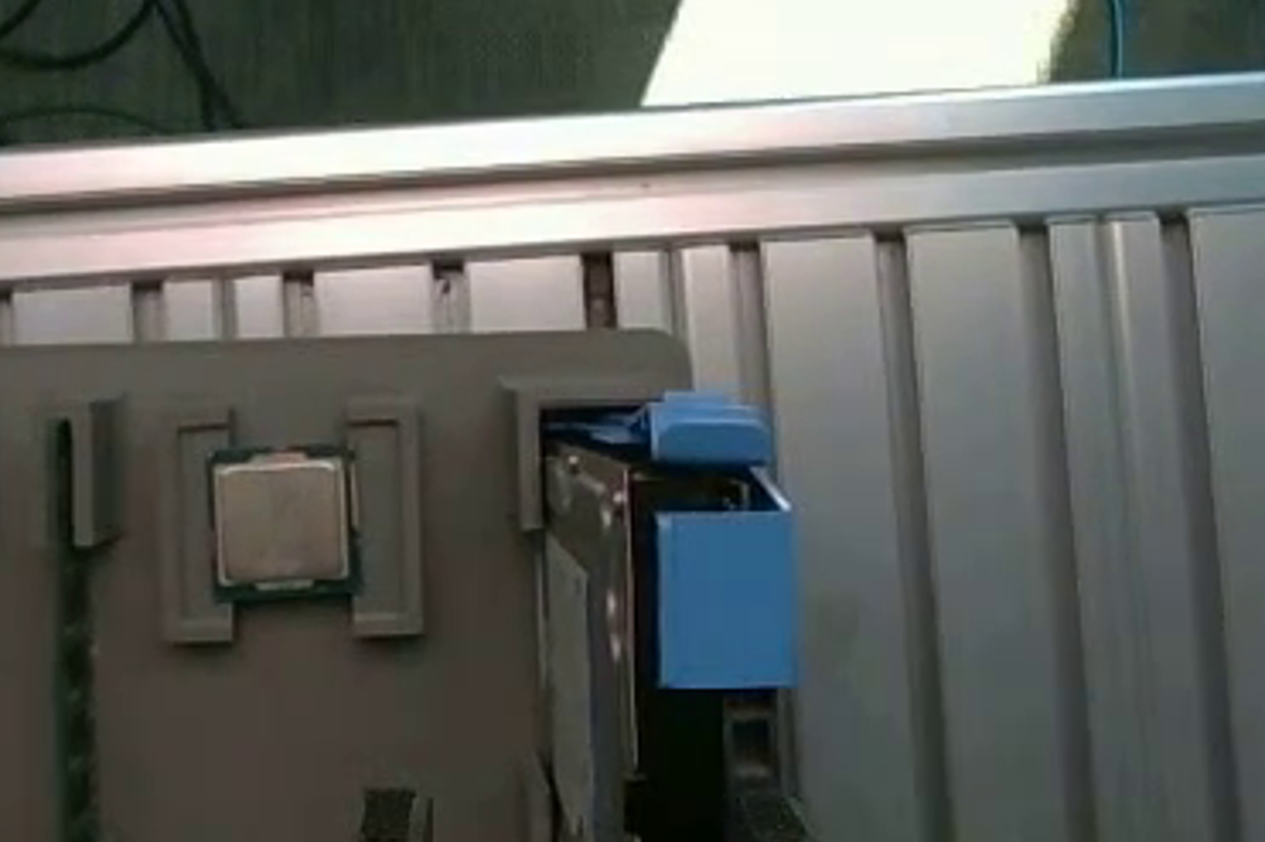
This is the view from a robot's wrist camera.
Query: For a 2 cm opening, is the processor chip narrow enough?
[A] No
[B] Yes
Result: A
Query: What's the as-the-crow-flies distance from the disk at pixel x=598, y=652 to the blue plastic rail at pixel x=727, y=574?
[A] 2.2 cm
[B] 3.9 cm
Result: B
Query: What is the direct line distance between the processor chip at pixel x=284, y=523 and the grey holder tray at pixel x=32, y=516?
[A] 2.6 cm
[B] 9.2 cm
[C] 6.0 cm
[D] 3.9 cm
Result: C
